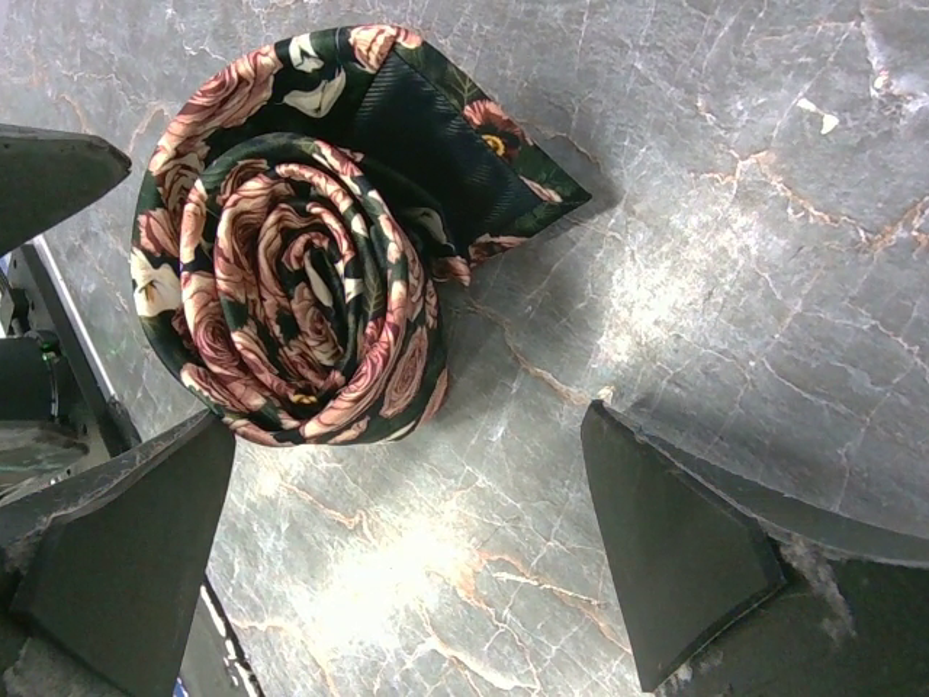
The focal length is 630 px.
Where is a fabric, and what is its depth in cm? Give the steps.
Position in the image: (344, 180)
Opposite edges: (201, 398), (456, 67)
Size in the image = sqrt((456 - 201)**2 + (398 - 67)**2) = 418 px
Physical size ~ 9.3 cm
Depth = focal length * physical size / size in the image = 630 * 9.3 / 418 = 14.0 cm
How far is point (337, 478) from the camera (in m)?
0.230
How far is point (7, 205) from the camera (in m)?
0.185
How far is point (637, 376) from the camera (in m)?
0.154
